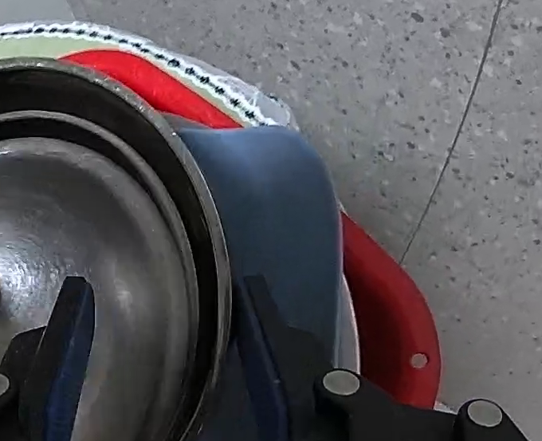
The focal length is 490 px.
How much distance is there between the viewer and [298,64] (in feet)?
1.548

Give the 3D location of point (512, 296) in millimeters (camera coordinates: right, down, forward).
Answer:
(283, 92, 520)

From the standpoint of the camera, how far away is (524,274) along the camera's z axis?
18.94 inches

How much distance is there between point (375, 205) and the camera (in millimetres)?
574

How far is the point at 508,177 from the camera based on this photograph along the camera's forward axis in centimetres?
40.4

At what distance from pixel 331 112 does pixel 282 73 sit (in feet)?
0.211

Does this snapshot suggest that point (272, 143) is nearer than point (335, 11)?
Yes

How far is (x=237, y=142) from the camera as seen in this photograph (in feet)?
0.544

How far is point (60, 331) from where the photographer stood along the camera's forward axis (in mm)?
93

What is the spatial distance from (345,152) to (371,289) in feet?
1.302

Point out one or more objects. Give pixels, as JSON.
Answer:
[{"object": "blue plate", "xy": [249, 198]}]

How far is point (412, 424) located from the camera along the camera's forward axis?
0.277ft

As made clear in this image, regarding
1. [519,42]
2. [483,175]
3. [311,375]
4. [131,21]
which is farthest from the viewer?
[131,21]

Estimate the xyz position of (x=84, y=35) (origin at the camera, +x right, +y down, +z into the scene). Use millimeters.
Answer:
(-129, -131, 314)

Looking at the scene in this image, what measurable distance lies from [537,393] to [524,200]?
386 mm

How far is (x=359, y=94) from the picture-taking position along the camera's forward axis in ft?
1.480

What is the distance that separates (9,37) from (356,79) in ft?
0.995

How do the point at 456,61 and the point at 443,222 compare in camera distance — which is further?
the point at 443,222
